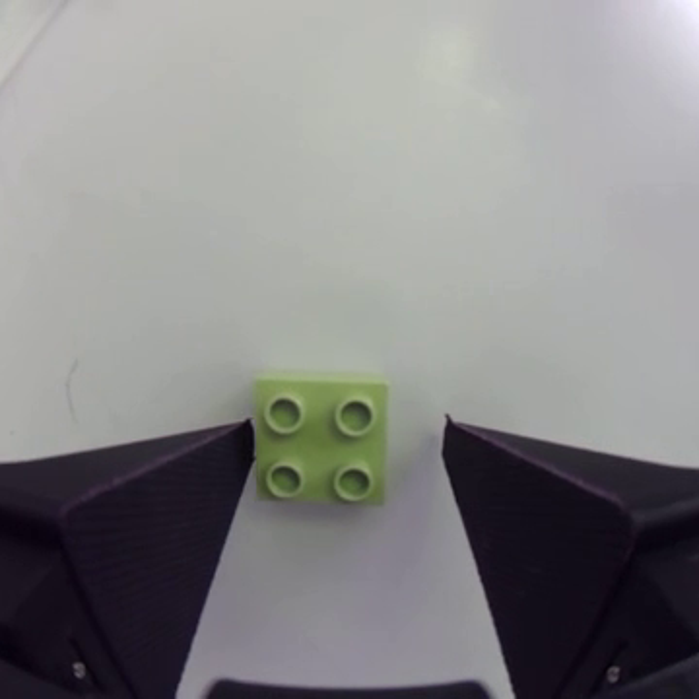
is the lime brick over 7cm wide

no

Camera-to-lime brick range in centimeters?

Around 10.3cm.

